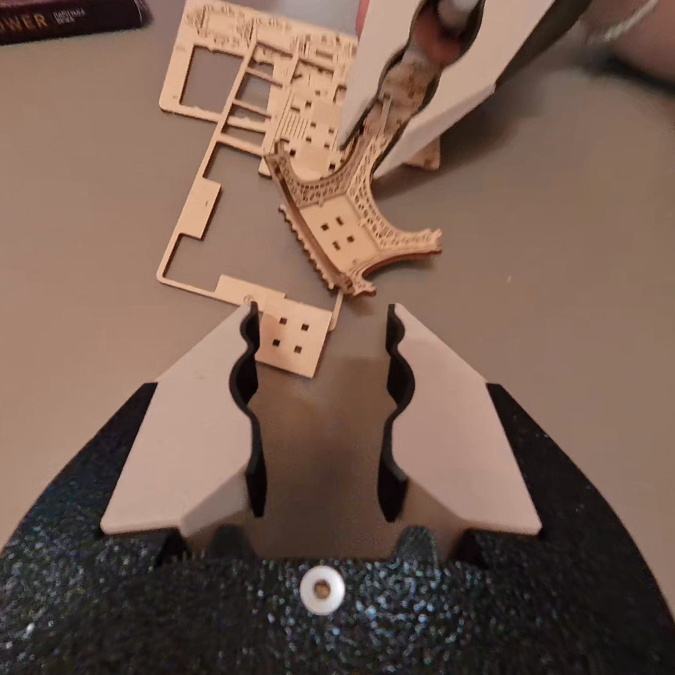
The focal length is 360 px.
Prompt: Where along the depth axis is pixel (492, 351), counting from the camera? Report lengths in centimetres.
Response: approximately 20.2 centimetres

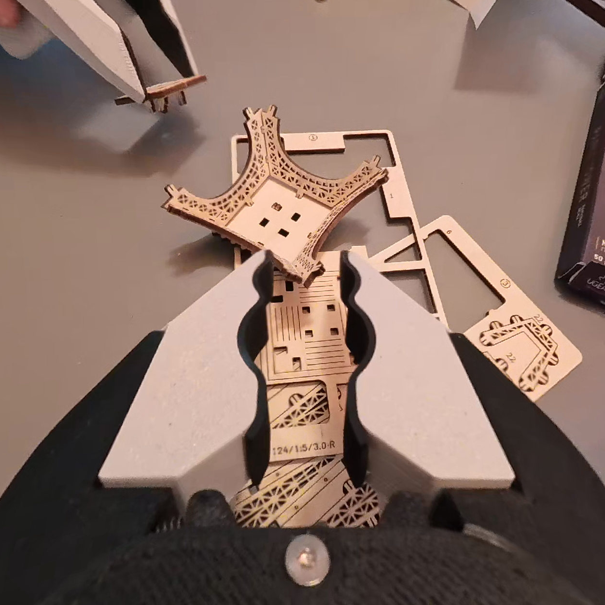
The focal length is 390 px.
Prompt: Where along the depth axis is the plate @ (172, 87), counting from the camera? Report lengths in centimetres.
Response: approximately 17.4 centimetres

